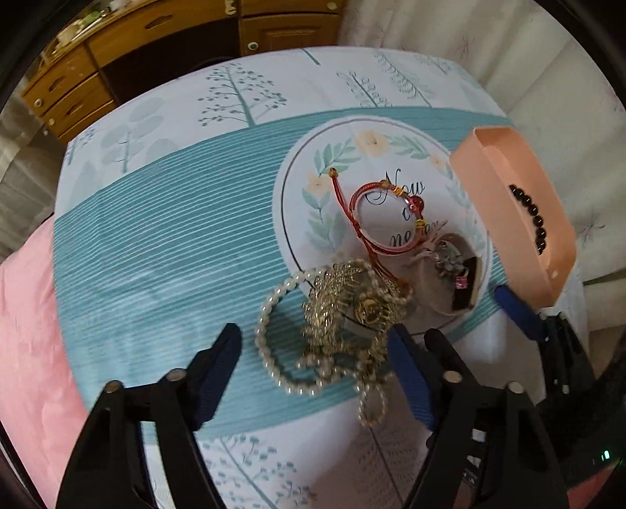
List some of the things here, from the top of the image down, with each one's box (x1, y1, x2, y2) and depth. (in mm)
- red string bracelet: [328, 168, 426, 282]; 174 mm
- pearl necklace: [254, 260, 412, 426]; 147 mm

